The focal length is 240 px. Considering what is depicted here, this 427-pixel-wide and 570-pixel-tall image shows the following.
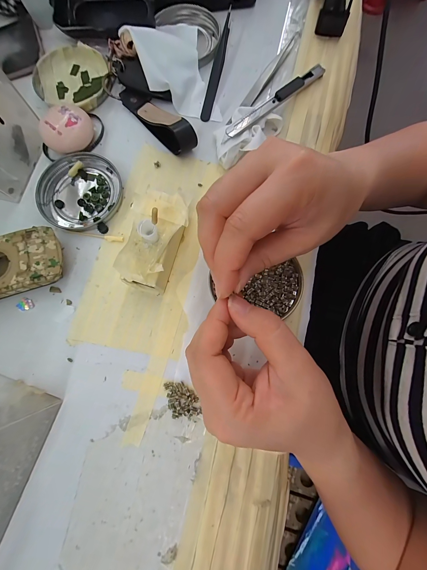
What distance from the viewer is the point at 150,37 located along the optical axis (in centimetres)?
24.3

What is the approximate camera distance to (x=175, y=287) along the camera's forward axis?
0.218m

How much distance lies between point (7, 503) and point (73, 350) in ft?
0.370

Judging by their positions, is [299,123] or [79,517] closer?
[79,517]

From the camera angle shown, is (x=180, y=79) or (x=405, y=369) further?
(x=180, y=79)

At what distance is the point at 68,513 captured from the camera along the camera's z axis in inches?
7.29

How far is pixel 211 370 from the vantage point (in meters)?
0.130

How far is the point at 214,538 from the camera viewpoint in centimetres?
17.4

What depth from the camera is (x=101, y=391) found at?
20.3cm

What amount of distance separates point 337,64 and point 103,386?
0.396m

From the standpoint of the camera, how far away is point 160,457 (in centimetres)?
19.2

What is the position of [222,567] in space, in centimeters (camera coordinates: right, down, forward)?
(0.7, 20.1, 17.1)

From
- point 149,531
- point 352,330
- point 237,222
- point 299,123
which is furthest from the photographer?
point 352,330

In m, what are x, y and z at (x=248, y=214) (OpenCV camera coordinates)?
(0.017, -0.035, 0.119)

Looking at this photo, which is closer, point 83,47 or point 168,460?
point 168,460

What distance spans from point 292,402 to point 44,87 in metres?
0.381

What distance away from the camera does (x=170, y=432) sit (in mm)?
197

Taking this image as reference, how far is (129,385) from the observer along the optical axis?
0.203m

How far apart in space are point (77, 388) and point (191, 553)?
5.87 inches

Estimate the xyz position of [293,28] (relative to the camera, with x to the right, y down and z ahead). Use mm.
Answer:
(91, -289, 273)

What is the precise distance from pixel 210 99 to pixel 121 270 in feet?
0.700

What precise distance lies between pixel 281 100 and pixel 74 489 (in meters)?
0.387

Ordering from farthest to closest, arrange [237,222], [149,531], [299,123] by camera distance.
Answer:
[299,123] → [149,531] → [237,222]
